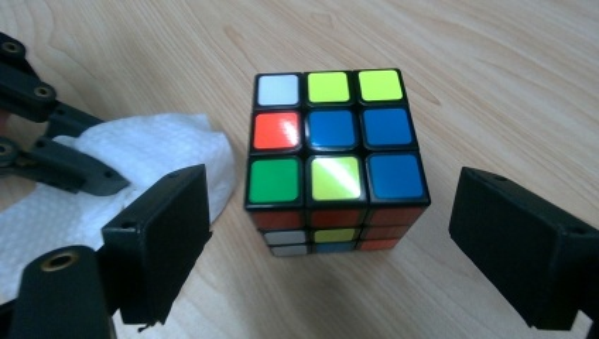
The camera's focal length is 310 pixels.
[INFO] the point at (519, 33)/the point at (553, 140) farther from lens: point at (519, 33)
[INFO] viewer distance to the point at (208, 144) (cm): 13.6
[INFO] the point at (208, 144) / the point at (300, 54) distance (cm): 10.0
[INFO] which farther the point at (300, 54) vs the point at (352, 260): point at (300, 54)
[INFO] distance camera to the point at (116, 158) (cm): 12.9
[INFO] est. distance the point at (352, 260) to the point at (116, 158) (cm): 11.1
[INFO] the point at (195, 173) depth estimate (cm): 8.7
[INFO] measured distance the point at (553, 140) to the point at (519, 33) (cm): 8.5
